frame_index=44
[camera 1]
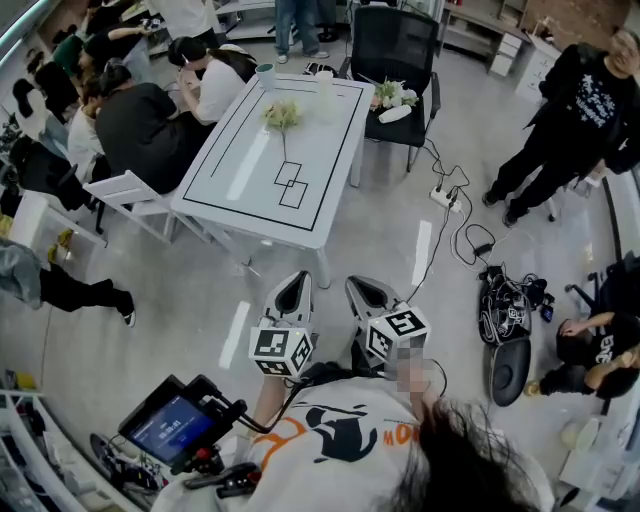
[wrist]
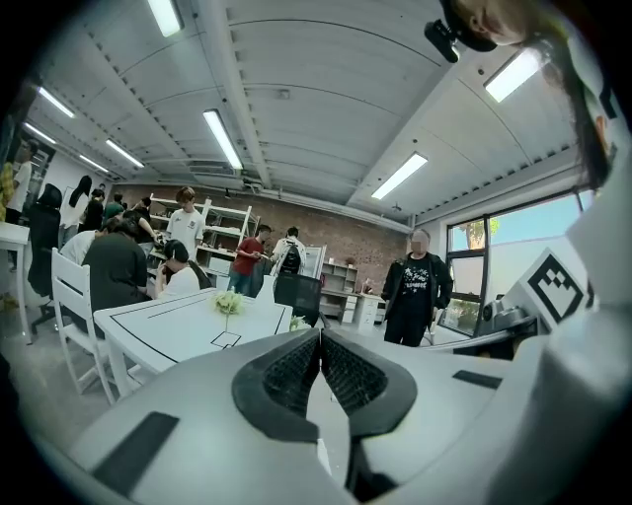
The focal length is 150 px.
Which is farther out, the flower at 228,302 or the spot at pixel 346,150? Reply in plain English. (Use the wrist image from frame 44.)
The spot at pixel 346,150 sits farther back.
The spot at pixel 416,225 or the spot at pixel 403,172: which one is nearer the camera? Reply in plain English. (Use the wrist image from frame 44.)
The spot at pixel 403,172 is nearer the lens.
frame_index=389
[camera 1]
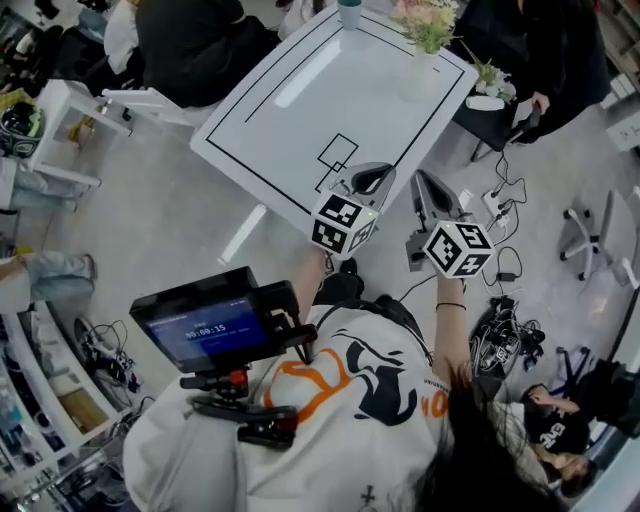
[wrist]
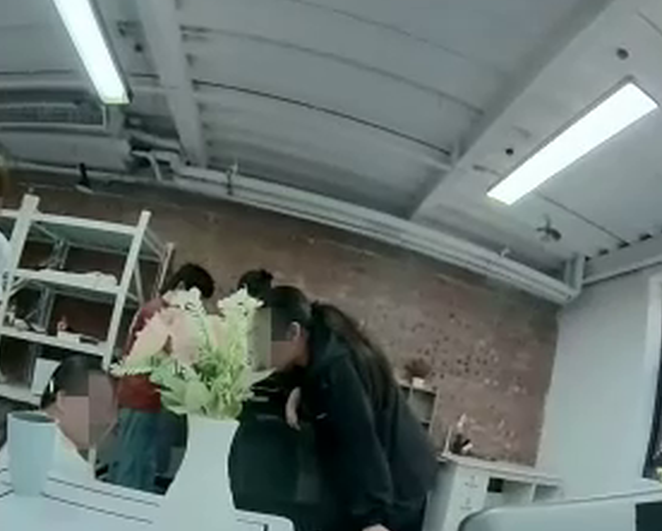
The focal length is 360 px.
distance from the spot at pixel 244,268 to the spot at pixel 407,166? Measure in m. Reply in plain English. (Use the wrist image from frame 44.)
Around 2.80 meters.
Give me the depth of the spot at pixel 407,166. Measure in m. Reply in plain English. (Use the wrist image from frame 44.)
1.50 meters, roughly.
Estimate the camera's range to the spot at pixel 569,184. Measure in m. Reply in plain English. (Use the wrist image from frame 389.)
2.44 meters, roughly.
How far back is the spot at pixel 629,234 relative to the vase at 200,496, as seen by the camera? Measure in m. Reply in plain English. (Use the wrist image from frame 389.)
2.31 meters.
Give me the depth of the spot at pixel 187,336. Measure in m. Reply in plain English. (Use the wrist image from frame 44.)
Close to 0.33 meters.
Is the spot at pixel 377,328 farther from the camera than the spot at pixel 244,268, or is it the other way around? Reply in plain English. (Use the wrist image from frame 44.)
The spot at pixel 377,328, by depth.
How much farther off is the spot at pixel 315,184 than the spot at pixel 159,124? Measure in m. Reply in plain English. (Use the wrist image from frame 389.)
Just about 0.47 meters.
